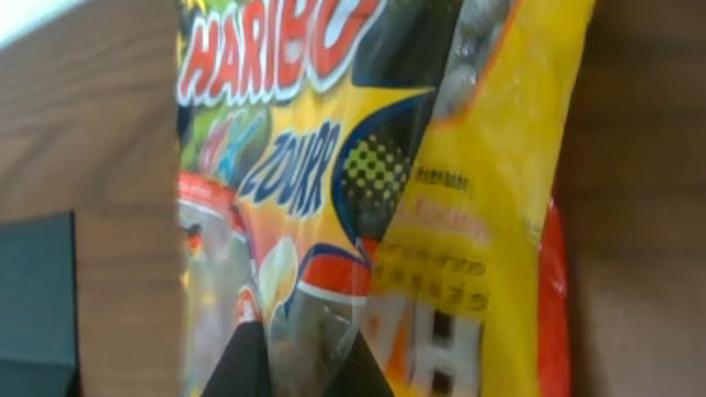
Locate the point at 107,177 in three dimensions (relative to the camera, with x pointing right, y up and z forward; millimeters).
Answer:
(-125, 10, 295)

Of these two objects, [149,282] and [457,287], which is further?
[149,282]

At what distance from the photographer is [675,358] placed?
16.6 centimetres

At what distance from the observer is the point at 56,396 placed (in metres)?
0.301

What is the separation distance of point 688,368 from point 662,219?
0.122 ft

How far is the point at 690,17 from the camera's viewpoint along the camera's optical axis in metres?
0.163

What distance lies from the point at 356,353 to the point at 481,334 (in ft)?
0.289

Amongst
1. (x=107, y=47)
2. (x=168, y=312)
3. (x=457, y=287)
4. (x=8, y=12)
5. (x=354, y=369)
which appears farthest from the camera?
(x=8, y=12)

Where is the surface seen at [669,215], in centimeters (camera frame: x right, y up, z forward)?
(8.1, -0.4, 16.6)

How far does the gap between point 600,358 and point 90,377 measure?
23.8 cm

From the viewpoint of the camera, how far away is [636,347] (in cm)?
17.1

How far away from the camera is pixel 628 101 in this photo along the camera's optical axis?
17.1 centimetres

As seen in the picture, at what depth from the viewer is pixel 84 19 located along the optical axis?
0.309 meters

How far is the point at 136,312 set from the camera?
281 mm

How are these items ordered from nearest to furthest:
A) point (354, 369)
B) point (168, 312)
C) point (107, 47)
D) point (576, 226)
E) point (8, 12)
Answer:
point (354, 369)
point (576, 226)
point (168, 312)
point (107, 47)
point (8, 12)

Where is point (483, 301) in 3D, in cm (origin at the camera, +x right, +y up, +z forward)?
(3.2, -2.5, 15.9)

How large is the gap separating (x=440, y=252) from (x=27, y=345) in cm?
27.4

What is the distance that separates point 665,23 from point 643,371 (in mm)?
92

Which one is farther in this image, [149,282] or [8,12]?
[8,12]

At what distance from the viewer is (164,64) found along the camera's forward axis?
273mm

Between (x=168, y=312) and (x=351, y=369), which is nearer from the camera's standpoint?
(x=351, y=369)

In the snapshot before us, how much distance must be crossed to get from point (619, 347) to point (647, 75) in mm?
73

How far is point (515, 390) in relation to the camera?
162 millimetres
